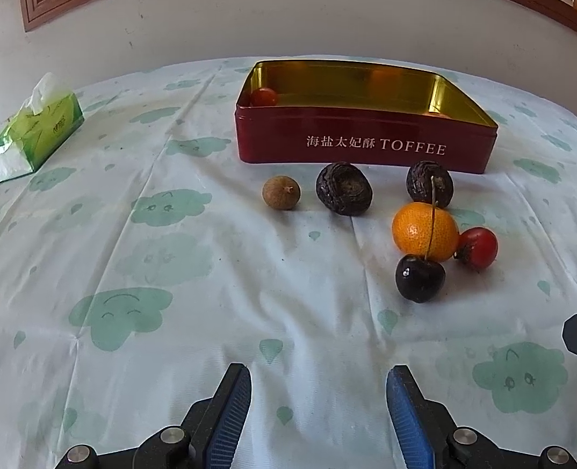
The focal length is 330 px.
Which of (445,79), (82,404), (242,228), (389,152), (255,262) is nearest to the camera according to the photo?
(82,404)

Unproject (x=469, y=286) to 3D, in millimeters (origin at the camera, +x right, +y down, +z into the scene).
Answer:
(112, 29, 180)

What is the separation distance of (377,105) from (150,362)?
373 millimetres

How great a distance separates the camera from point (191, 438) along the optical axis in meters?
0.070

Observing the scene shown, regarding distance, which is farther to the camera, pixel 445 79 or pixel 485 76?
pixel 485 76

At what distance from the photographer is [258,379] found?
14.3cm

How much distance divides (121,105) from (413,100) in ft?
1.410

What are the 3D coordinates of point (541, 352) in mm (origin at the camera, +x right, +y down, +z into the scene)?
(148, 64, 142)

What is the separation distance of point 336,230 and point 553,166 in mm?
323

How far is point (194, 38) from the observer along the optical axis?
25.63 inches

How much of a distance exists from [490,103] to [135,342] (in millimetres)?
584

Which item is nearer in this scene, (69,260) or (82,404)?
(82,404)

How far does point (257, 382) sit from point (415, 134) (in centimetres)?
22.7

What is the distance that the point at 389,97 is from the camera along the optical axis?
40.4 centimetres

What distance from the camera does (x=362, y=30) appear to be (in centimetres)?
62.9

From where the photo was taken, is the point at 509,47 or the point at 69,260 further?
the point at 509,47

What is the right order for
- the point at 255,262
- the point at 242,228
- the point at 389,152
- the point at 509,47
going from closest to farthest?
the point at 255,262, the point at 242,228, the point at 389,152, the point at 509,47

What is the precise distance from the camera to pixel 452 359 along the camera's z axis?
0.146 metres

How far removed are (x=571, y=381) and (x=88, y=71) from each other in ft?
3.385

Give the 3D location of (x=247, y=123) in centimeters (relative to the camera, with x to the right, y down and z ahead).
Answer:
(-3.4, -9.1, 25.7)

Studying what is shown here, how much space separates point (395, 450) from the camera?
0.375 ft

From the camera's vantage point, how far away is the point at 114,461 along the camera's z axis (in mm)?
62

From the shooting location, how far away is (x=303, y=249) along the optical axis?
0.667ft
